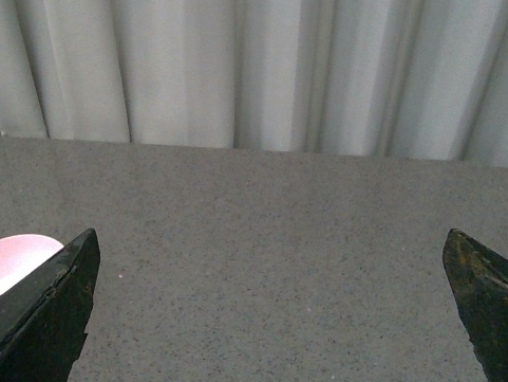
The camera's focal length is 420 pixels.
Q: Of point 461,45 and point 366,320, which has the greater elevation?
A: Point 461,45
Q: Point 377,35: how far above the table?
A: 18.9 centimeters
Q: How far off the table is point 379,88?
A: 10.7 centimeters
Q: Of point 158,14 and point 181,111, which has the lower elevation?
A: Point 181,111
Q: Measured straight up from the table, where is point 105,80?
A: 11.2 centimeters
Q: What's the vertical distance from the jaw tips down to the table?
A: 29.3 centimeters
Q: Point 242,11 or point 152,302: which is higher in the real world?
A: Point 242,11
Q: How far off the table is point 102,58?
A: 14.6 centimeters
